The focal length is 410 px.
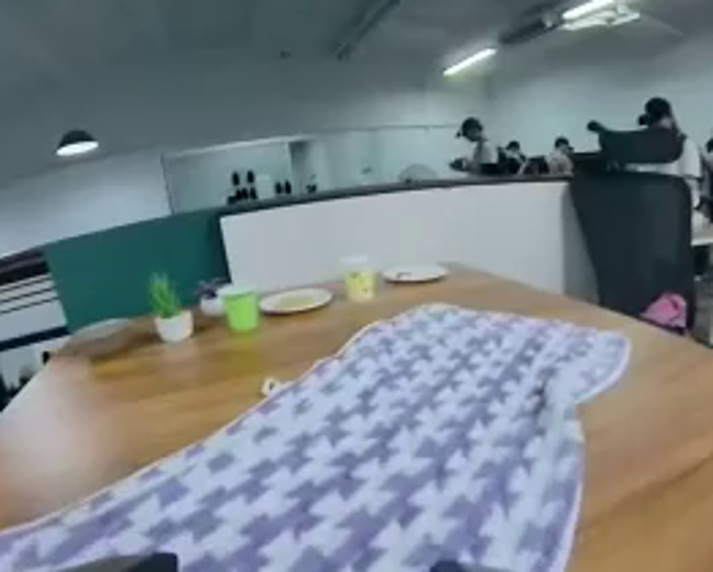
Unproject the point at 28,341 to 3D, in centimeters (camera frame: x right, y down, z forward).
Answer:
(-94.5, 13.0, 96.1)

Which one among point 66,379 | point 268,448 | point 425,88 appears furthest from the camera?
point 425,88

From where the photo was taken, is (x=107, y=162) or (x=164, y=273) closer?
(x=164, y=273)

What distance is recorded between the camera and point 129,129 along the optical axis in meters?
4.699

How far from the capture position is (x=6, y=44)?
3.046 metres

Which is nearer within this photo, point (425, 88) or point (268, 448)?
point (268, 448)

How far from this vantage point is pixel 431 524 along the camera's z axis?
9.72 inches

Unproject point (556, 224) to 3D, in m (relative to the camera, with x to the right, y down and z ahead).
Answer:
(0.647, -0.210, 1.296)

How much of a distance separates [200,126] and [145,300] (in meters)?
4.827

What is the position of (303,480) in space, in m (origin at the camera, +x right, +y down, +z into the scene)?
(-0.041, 0.156, 0.302)

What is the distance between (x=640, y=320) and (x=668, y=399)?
3.470 feet

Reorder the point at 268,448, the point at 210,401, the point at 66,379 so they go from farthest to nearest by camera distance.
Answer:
the point at 66,379, the point at 210,401, the point at 268,448

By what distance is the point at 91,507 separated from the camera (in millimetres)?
269

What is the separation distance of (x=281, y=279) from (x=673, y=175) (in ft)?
4.617

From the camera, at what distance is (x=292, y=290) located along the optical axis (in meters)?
1.012

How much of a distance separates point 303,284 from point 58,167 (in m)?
5.175

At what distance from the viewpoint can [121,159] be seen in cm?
472.3

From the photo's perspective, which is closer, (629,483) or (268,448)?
(629,483)

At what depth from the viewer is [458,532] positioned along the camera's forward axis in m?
0.238

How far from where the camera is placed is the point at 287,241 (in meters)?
1.018

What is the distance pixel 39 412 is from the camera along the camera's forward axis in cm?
46.4

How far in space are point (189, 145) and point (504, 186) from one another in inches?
191.21

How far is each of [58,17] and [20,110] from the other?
5.953 ft
